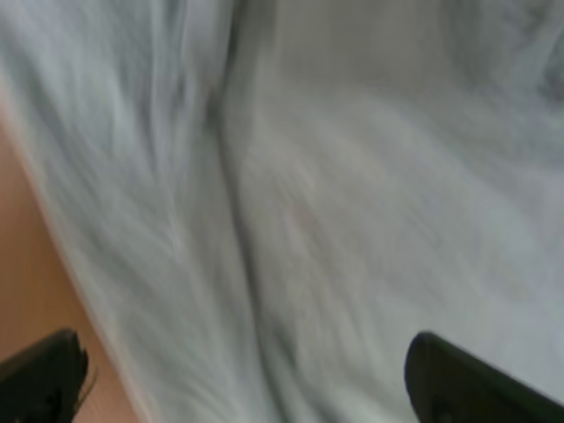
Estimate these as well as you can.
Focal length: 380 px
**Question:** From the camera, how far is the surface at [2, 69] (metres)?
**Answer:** Approximately 0.207 metres.

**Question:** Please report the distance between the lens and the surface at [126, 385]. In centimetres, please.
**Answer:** Approximately 20.8 centimetres.

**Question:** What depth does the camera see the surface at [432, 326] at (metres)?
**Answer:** Approximately 0.225 metres.

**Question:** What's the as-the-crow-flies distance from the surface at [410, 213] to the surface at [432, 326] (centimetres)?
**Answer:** Approximately 6.5 centimetres.

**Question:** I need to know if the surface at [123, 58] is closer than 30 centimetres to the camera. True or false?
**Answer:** True.

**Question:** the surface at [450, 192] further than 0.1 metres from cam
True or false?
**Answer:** True.

